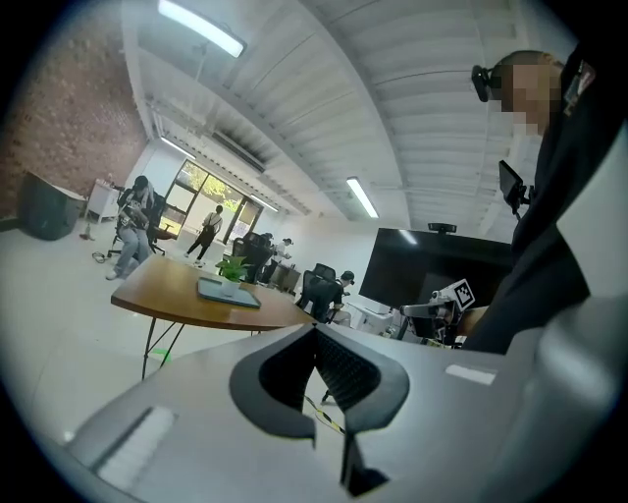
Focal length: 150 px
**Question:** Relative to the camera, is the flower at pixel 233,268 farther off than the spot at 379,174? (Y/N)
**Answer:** N

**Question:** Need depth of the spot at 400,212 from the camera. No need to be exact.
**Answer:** Roughly 3.0 metres.

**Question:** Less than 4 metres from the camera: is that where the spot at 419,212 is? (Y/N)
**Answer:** Y

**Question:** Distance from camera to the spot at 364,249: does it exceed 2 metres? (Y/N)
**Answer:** Y

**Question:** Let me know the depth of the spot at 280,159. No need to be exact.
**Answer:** 3.0 metres from the camera.

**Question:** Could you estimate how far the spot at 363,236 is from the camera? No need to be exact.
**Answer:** Its depth is about 3.8 metres.

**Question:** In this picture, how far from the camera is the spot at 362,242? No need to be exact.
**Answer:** About 3.8 metres.

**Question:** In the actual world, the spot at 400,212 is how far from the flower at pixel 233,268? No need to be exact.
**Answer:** Best guess: 3.4 metres.

